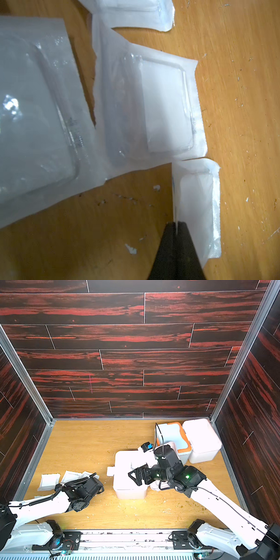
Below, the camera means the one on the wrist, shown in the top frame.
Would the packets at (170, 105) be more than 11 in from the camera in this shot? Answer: no
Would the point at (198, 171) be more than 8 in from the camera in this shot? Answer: no
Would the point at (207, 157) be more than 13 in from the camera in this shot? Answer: no
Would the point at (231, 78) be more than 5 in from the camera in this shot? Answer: yes
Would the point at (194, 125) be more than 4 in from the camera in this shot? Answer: yes
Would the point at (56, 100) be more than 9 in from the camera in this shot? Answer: no
